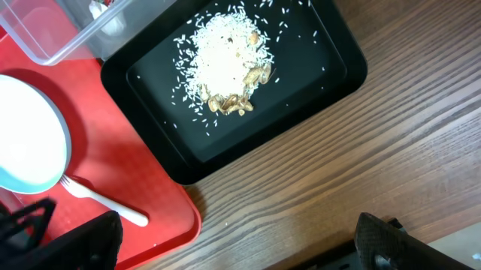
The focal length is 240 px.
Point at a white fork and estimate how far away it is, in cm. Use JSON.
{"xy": [74, 187], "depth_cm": 38.5}
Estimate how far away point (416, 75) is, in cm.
28.5
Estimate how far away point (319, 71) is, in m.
0.30
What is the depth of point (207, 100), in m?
0.32
